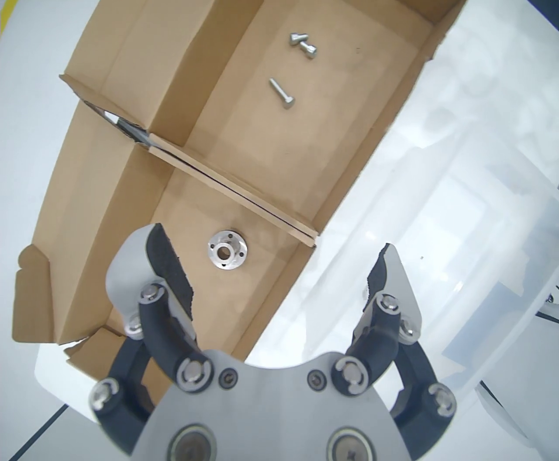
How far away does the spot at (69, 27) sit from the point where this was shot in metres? 0.314 meters
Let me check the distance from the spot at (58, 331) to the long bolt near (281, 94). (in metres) 0.440 meters
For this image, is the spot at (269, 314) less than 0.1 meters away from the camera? no
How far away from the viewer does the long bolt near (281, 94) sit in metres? 0.256 meters
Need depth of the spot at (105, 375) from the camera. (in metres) 0.274 meters
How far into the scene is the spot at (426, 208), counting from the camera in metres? 0.278 meters
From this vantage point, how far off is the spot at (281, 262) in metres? 0.297 meters
